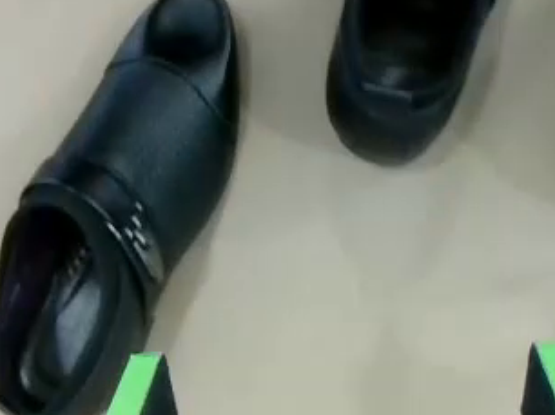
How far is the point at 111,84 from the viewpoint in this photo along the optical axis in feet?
1.20

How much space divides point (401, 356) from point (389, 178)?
0.344 ft

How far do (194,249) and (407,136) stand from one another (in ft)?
0.49

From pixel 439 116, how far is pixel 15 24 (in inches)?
11.96

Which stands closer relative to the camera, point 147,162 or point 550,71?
point 147,162

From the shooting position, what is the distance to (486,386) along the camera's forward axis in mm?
366

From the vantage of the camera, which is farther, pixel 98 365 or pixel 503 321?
pixel 503 321

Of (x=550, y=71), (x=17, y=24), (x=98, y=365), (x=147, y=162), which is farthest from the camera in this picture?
(x=17, y=24)

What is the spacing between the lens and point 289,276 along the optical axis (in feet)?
1.28

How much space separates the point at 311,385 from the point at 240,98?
17.8 centimetres

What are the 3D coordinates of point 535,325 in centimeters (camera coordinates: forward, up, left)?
(36.6, -7.1, -15.1)

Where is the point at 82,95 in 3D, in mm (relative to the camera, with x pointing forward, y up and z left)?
(419, 72, 129)

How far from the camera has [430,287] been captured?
377mm

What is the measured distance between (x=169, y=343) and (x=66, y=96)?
17.4cm

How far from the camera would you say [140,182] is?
0.34 meters

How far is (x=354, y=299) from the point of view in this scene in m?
0.38

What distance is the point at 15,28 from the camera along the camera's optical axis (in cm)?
43.3

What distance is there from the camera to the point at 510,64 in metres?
0.38

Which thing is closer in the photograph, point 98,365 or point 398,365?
point 98,365

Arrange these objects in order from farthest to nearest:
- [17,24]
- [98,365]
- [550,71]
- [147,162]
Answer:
[17,24]
[550,71]
[147,162]
[98,365]

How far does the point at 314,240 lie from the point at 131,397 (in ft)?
0.88

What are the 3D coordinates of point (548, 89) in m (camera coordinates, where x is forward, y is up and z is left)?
(0.379, 0.072, -0.166)

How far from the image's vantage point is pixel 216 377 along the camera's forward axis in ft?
1.27
